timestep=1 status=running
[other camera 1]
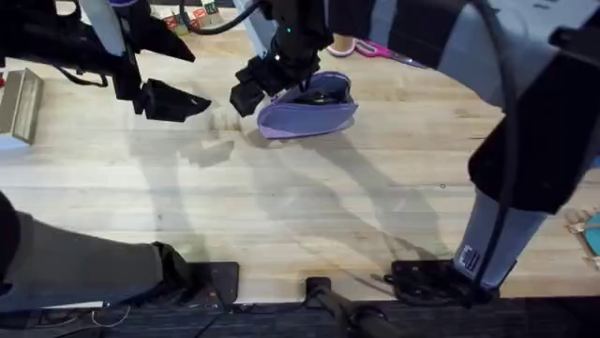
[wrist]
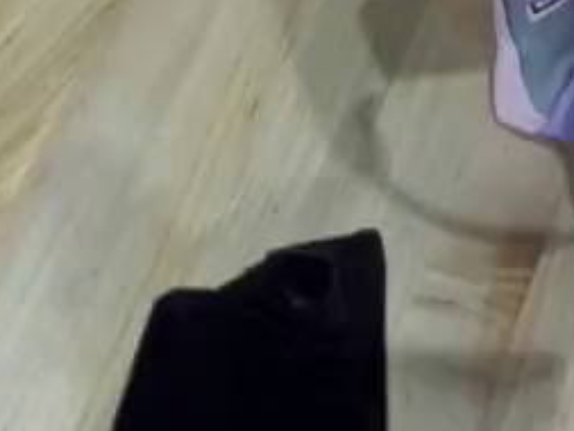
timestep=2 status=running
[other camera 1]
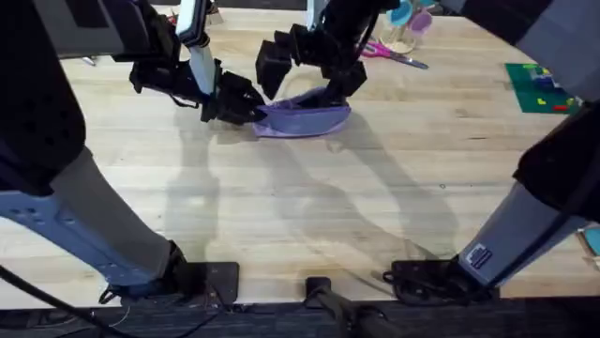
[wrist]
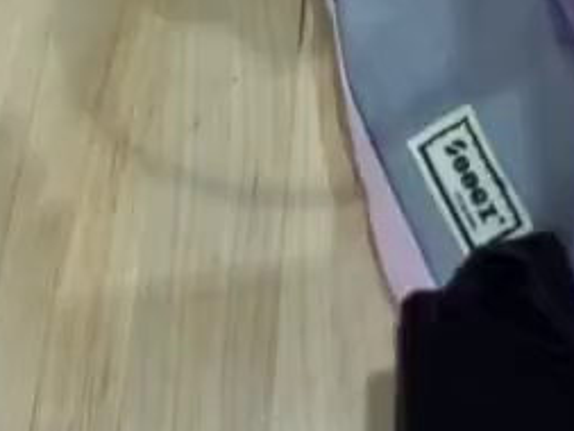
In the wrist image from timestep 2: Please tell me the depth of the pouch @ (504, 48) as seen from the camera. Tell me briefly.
201 mm.
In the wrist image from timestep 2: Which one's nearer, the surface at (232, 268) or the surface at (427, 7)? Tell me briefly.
Going with the surface at (427, 7).
